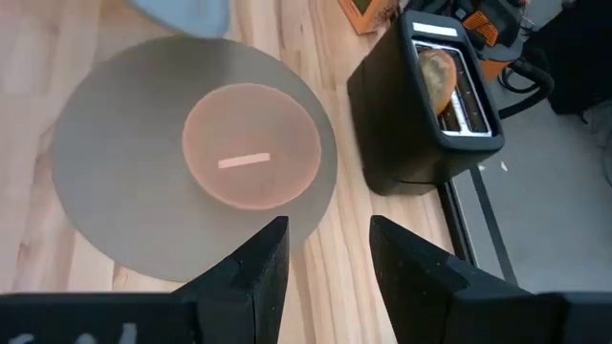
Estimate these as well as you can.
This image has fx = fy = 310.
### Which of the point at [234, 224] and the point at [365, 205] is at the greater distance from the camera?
The point at [365, 205].

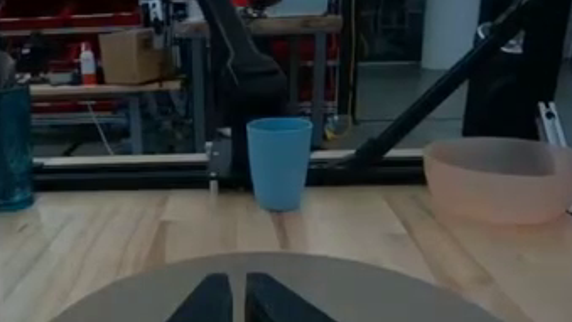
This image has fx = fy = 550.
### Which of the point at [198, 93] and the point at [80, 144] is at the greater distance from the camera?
The point at [80, 144].

